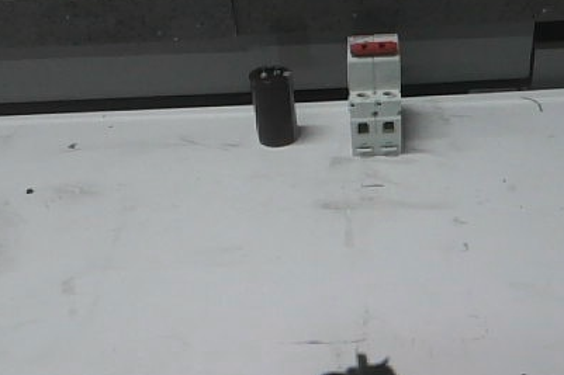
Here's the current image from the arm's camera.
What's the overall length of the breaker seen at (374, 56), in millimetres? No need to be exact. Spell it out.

eighty-one millimetres

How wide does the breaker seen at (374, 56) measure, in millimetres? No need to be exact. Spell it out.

thirty-five millimetres

